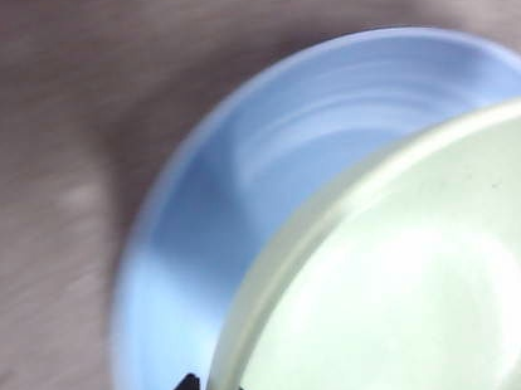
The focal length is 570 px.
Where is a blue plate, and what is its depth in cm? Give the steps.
Position in the image: (352, 94)
Edges: (112, 328), (462, 33)
Apparent span = sqrt((462 - 112)**2 + (328 - 33)**2) = 458 px
True span ~ 16.0 cm
Depth = focal length * true span / apparent span = 570 * 16.0 / 458 = 19.9 cm
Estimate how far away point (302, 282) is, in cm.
13.2
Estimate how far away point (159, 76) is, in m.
0.200
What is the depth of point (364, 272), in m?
0.138
